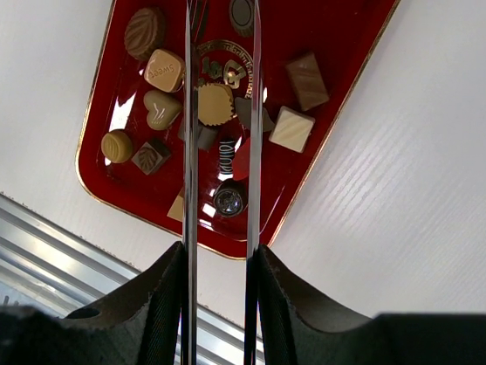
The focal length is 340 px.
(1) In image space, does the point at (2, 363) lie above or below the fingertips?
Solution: below
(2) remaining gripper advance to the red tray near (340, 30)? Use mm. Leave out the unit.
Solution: 152
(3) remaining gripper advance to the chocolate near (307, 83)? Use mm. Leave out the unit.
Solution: 125
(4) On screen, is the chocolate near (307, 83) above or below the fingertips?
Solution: above
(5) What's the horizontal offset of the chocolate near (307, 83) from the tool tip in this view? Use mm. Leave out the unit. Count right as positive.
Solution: 55
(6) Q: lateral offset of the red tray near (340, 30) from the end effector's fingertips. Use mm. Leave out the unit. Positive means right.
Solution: 77
